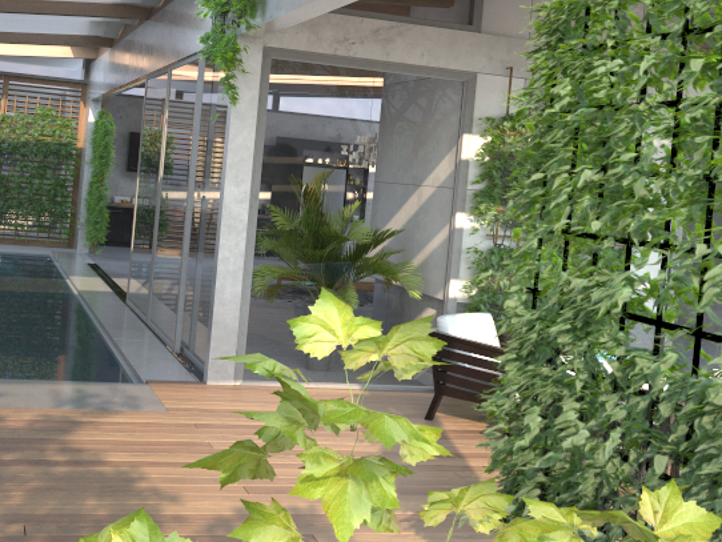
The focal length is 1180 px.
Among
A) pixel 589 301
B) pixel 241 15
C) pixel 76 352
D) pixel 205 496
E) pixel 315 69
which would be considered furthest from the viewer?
pixel 76 352

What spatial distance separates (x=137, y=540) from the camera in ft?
5.17

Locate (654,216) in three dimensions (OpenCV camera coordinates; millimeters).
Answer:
(845, -158, 3405)

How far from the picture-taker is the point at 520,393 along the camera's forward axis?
4.06 m

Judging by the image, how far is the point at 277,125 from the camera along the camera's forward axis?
9227 millimetres

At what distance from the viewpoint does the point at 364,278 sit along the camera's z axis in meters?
9.58

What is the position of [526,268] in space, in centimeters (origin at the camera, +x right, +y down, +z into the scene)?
(58, -1, 414)

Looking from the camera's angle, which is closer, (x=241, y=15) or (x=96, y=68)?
(x=241, y=15)

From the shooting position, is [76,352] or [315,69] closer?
[315,69]

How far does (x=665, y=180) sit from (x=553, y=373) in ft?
2.76

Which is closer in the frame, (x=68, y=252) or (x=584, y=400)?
(x=584, y=400)

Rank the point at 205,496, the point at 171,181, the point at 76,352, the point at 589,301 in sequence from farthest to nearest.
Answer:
the point at 171,181
the point at 76,352
the point at 205,496
the point at 589,301

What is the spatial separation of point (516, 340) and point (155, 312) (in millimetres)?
8259

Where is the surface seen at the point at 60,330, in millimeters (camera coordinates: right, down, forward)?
(-3013, 597, 11891)

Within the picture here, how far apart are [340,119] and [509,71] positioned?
1.51 metres

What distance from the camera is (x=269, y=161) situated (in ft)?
30.3

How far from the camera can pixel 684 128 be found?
3.34 metres

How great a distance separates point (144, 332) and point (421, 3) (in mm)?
4553

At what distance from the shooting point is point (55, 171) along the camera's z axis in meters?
21.6

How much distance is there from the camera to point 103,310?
1328cm

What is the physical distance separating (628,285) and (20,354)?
25.5 feet

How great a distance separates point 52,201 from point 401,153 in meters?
13.5

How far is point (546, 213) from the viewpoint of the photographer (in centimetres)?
414
